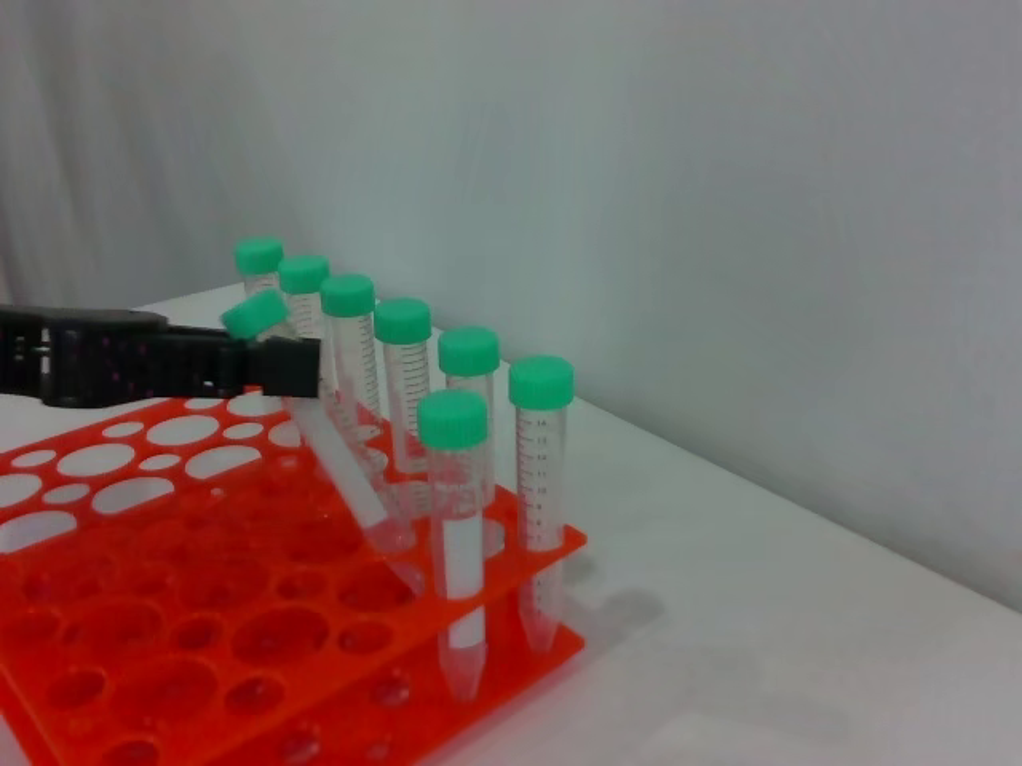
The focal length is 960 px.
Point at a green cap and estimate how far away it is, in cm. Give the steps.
Pixel: (452, 415)
Edge pixels: (419, 419), (486, 419)
Size in pixels = 486 - 419 = 67 px
Real size ≈ 2.0 cm
Depth = focal length × real size / size in pixels = 960 × 2.0 / 67 = 28.7 cm
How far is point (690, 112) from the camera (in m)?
0.445
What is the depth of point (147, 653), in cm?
29.7
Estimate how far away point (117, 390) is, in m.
0.289
